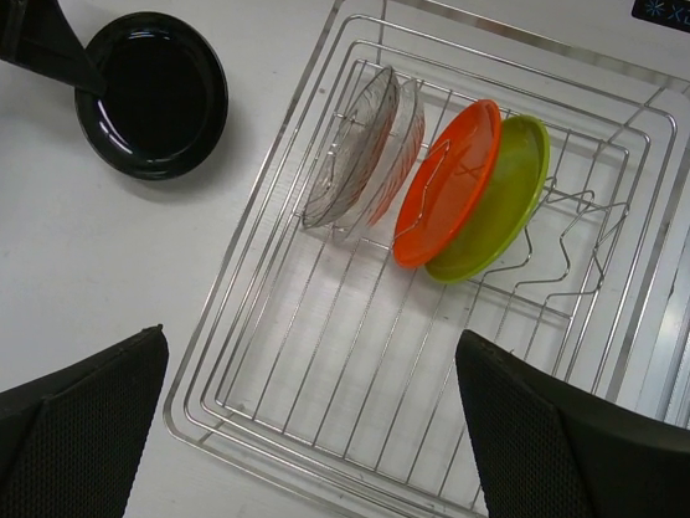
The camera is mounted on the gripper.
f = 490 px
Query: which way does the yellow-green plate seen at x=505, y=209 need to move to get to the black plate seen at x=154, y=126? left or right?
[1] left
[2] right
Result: 1
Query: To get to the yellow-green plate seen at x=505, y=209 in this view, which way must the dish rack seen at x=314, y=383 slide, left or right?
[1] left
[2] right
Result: 2
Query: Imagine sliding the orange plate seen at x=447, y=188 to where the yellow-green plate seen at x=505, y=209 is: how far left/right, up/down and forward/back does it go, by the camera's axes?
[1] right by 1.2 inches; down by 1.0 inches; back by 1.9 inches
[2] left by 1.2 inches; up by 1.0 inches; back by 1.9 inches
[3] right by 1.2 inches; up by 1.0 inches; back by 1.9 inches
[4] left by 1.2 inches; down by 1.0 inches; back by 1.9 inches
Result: 1
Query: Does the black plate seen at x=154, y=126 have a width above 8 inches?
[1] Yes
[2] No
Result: 2
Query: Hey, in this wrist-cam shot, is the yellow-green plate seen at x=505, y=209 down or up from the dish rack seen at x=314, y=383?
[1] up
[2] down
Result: 1
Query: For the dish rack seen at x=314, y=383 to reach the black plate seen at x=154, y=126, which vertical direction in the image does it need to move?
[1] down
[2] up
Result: 2
